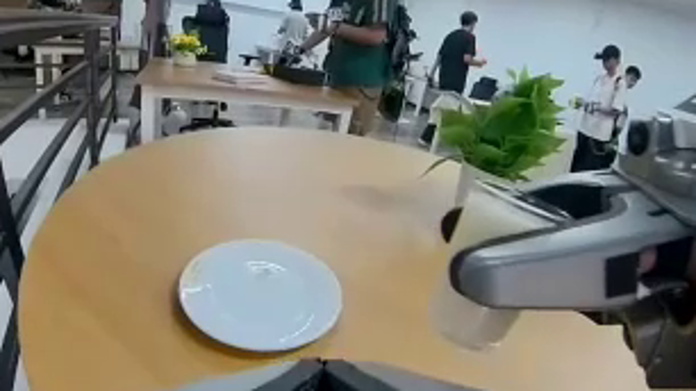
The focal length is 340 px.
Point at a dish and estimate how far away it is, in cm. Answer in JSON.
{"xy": [262, 292], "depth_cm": 31.9}
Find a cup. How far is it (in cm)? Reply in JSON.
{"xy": [474, 328], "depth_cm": 15.5}
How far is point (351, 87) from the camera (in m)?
1.896
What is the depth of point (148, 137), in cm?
133.2
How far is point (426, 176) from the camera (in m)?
0.753
